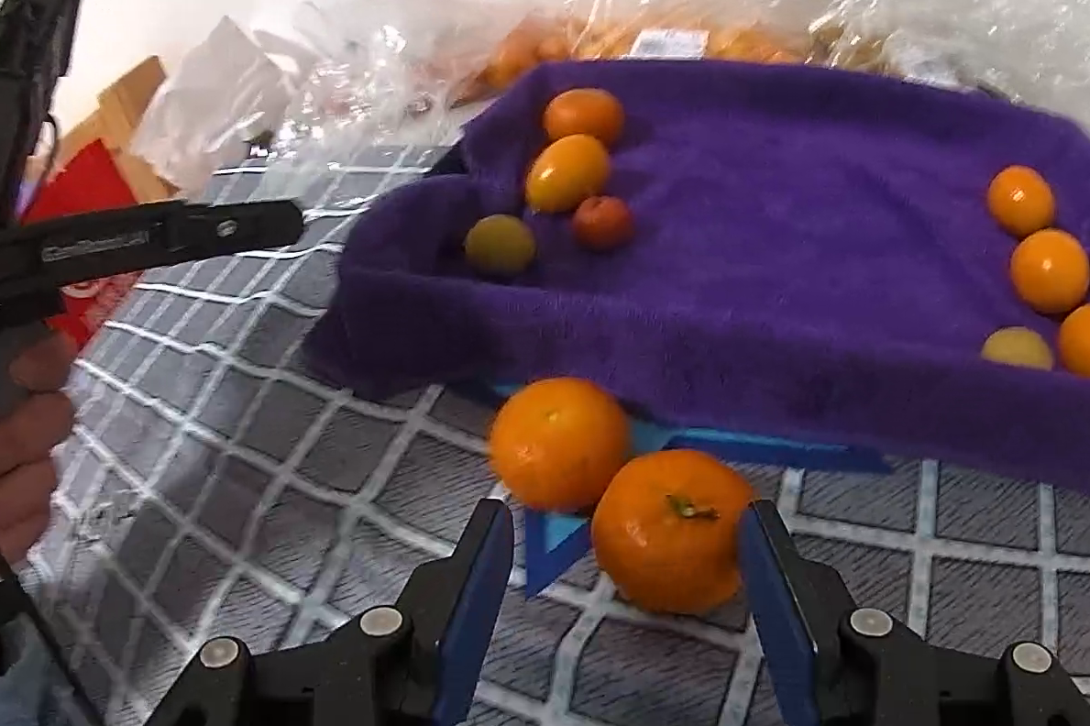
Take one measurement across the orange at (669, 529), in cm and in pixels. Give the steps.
Physical size ≈ 3.9 cm
Endpoints: (655, 612), (684, 450)
Size in the image = √((684 − 655)² + (612 − 450)²) = 165 px
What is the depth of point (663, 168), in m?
0.269
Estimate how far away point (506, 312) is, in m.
0.174
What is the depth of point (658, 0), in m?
0.350
